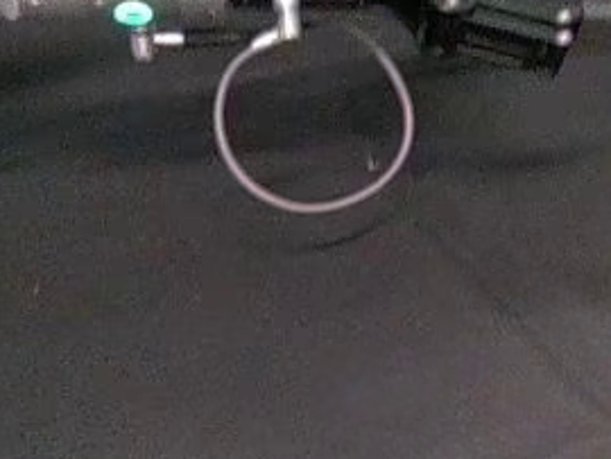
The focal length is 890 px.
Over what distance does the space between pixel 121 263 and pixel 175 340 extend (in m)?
0.054

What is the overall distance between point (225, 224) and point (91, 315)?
74mm

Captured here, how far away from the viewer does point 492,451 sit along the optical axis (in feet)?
0.985

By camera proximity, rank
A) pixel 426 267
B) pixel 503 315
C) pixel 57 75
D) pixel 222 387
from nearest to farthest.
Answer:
pixel 222 387
pixel 503 315
pixel 426 267
pixel 57 75

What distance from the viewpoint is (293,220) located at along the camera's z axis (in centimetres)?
40.0

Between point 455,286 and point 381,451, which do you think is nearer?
point 381,451

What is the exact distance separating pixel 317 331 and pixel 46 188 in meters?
0.160

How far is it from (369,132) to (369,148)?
0.044 feet

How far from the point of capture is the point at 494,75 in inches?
19.25

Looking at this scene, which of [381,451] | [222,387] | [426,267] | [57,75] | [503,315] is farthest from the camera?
[57,75]

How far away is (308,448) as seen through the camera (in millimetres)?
304

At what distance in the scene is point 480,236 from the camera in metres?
0.387

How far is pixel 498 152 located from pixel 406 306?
116mm

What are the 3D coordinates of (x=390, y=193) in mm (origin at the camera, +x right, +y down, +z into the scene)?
(39, -16, 412)

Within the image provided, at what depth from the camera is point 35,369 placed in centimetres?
33.8

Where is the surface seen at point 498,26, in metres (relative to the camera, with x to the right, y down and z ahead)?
(0.070, -0.073, 0.329)

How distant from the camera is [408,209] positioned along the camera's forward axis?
0.403 metres

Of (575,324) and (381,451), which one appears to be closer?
(381,451)

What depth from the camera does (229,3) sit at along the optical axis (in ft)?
1.122

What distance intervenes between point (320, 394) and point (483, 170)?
15.4cm

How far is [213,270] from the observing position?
0.377 metres

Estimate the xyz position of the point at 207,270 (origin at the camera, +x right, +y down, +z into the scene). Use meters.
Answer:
(-0.041, 0.018, 0.377)

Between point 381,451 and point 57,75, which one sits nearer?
point 381,451
